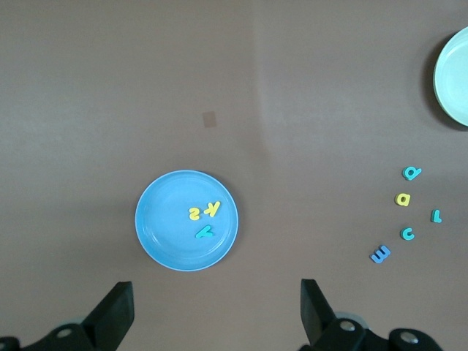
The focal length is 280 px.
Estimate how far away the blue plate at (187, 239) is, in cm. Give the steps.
Actual size ≈ 19.6 cm
Edge pixels: (135, 220), (238, 220)
Size in the image = 238 - 135 = 103 px
Depth = focal length · actual size / size in the image = 280 · 19.6 / 103 = 53.3 cm
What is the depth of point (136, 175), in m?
0.56
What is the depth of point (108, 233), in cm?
56.6
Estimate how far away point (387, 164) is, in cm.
56.4
